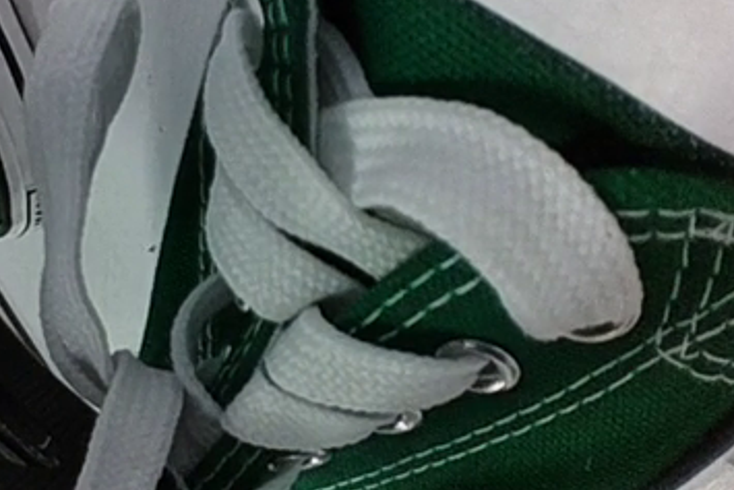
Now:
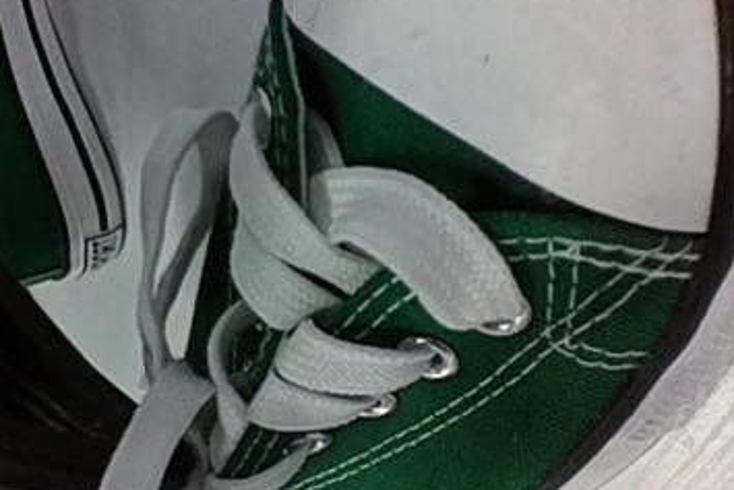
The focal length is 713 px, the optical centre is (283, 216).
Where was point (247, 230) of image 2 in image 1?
[229, 185]
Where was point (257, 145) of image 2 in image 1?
[246, 66]
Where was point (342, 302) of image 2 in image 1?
[363, 290]
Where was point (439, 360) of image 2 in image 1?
[492, 371]
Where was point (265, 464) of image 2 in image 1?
[243, 481]
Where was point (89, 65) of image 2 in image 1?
out of view
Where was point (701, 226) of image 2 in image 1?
out of view
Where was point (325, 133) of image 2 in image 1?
[341, 50]
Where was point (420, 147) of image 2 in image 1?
[497, 70]
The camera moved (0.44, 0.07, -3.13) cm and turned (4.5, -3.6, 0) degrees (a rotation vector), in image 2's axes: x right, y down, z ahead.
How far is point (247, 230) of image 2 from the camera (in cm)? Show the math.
In image 1: (229, 185)
Lens distortion: small
Corrected for the turn = (229, 185) rotated by (-4.5, 3.6, 0) degrees = (274, 241)
Disparity in x = 274 - 247 = 27 px
Pixels from centre = 274 - 283 = -9 px
Depth = (focal length * move right - pixels from centre * move ahead) / disparity = (713 * 0.44 - (-9) * (-3.13)) / 27 = (313.72 - 28.17) / 27 = 285.55 / 27 = 10.6 cm
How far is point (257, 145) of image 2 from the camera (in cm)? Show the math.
In image 1: (246, 66)
Lens distortion: small
Corrected for the turn = (246, 66) rotated by (-4.5, 3.6, 0) degrees = (291, 124)
Disparity in x = 291 - 257 = 34 px
Pixels from centre = 291 - 283 = 8 px
Depth = (focal length * move right - pixels from centre * move ahead) / disparity = (713 * 0.44 - 8 * (-3.13)) / 34 = (313.72 - (-25.04)) / 34 = 338.76 / 34 = 10.0 cm
